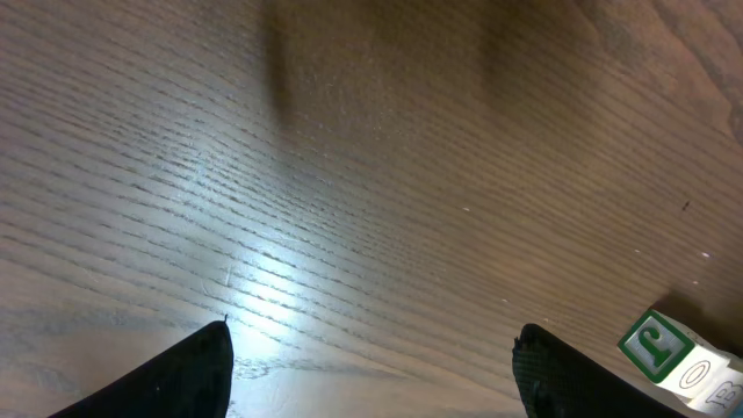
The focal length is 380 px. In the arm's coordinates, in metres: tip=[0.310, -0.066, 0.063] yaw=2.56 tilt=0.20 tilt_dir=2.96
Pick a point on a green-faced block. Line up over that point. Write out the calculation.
Green-faced block: pixel (666, 347)
Where the gripper would land: (340, 225)
Offset right in the picture ≈ 0.165 m
Offset up in the picture ≈ -0.070 m
Picture right, in the arm's axes = (cos(yaw), sin(yaw)) = (cos(2.56), sin(2.56)) = (-0.836, 0.549)
Picture up, in the arm's axes = (-sin(yaw), cos(yaw)) = (-0.549, -0.836)
Move = offset right * picture right + offset up * picture up = 0.165 * (-0.836, 0.549) + (-0.070) * (-0.549, -0.836) = (-0.100, 0.149) m
Goal = tip + move = (0.310, -0.066) + (-0.100, 0.149) = (0.210, 0.083) m
Length of the move = sqrt((-0.100)^2 + 0.149^2) = 0.179 m
Lined up already (within 0.02 m)? 0.179 >= 0.02, so no
